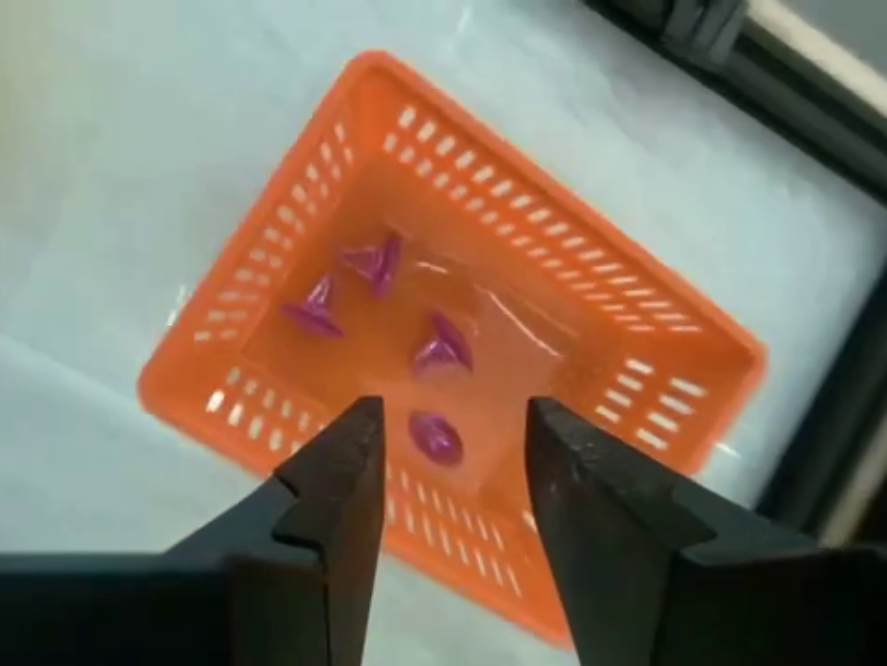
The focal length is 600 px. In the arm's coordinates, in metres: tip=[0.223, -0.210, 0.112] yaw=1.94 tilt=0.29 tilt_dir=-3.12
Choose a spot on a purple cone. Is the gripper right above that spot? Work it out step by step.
Purple cone: pixel (435, 435)
Going straight down, the gripper lands at: (407, 355)
Gap right in the picture ~ 0.011 m
Gap up in the picture ~ -0.031 m
Picture right, in the arm's axes = (cos(yaw), sin(yaw)) = (cos(1.94), sin(1.94)) = (-0.361, 0.933)
Picture up, in the arm's axes = (-sin(yaw), cos(yaw)) = (-0.933, -0.361)
Move = gap right * picture right + gap up * picture up = 0.011 * (-0.361, 0.933) + (-0.031) * (-0.933, -0.361) = (0.025, 0.021) m
New position = tip + move = (0.223, -0.210) + (0.025, 0.021) = (0.248, -0.189) m
Length of the move = sqrt(0.025**2 + 0.021**2) = 0.033 m
Lined up (within 0.02 m)? 0.033 >= 0.02, so no
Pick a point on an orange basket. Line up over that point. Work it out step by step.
Orange basket: pixel (597, 333)
Going straight down, the gripper lands at: (407, 355)
Gap right in the picture ~ 0.073 m
Gap up in the picture ~ 0.007 m
Picture right, in the arm's axes = (cos(yaw), sin(yaw)) = (cos(1.94), sin(1.94)) = (-0.361, 0.933)
Picture up, in the arm's axes = (-sin(yaw), cos(yaw)) = (-0.933, -0.361)
Move = gap right * picture right + gap up * picture up = 0.073 * (-0.361, 0.933) + 0.007 * (-0.933, -0.361) = (-0.033, 0.066) m
New position = tip + move = (0.223, -0.210) + (-0.033, 0.066) = (0.190, -0.144) m
Length of the move = sqrt((-0.033)**2 + 0.066**2) = 0.074 m
Already lined up (within 0.02 m)? 0.074 >= 0.02, so no
